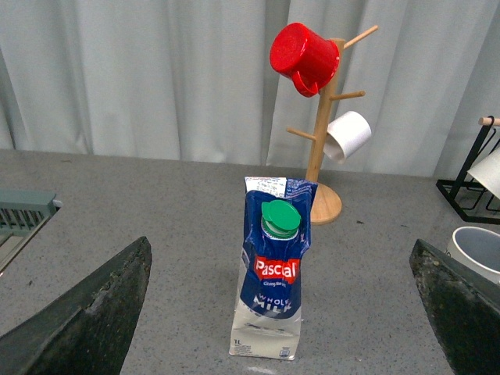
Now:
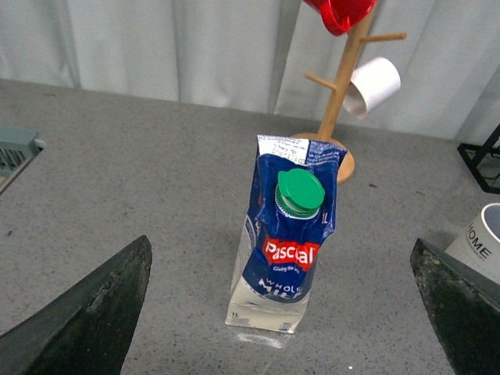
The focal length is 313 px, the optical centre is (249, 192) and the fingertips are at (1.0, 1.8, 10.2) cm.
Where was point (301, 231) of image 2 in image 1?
[284, 250]
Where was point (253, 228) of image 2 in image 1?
[247, 255]
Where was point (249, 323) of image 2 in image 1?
[251, 351]
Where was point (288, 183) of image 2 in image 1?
[270, 211]
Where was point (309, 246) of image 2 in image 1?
[291, 261]
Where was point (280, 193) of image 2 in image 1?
[264, 219]
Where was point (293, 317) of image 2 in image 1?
[290, 340]
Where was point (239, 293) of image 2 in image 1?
[238, 316]
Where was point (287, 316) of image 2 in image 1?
[285, 339]
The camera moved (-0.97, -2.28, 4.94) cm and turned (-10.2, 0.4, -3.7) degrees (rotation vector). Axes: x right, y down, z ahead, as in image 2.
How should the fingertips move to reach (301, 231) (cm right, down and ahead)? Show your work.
In image 1: (284, 250)
Lens distortion: small
With the camera's turn undone = (284, 250) rotated by (10.2, -0.4, 3.7) degrees = (279, 196)
Disparity in y = 196 - 231 = -35 px
Pixels from centre = 196 - 192 = 4 px
Depth = (focal length * move down - pixels from centre * move ahead) / disparity = (313 * (-2.28) - 4 * 4.94) / (-35) = (-713.64 - 19.76) / (-35) = -733.4 / (-35) = 21.0 cm
Right of the camera = (x - centre x) * depth / focal length = (301 - 249) * 21.0 / 313 = 3.5 cm
Down from the camera = (y - centre y) * depth / focal length = (231 - 192) * 21.0 / 313 = 2.6 cm
From the fingertips = (right, down, depth) - fingertips = (3.5, 2.6, 21.0) - (1.0, 1.8, 10.2) = (2.5, 0.8, 10.8) cm
Would closing now pinch that exact spot? no
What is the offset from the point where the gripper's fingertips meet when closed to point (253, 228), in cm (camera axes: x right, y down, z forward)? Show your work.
In image 1: (247, 255)
Lens distortion: small
With the camera's turn undone = (247, 255) rotated by (10.2, -0.4, 3.7) degrees = (243, 198)
Disparity in y = 198 - 228 = -30 px
Pixels from centre = 198 - 192 = 6 px
Depth = (focal length * move down - pixels from centre * move ahead) / disparity = (313 * (-2.28) - 6 * 4.94) / (-30) = (-713.64 - 29.64) / (-30) = -743.28 / (-30) = 24.8 cm
Right of the camera = (x - centre x) * depth / focal length = (253 - 249) * 24.8 / 313 = 0.3 cm
Down from the camera = (y - centre y) * depth / focal length = (228 - 192) * 24.8 / 313 = 2.9 cm
From the fingertips = (right, down, depth) - fingertips = (0.3, 2.9, 24.8) - (1.0, 1.8, 10.2) = (-0.7, 1.1, 14.6) cm
Would closing now pinch that exact spot? no
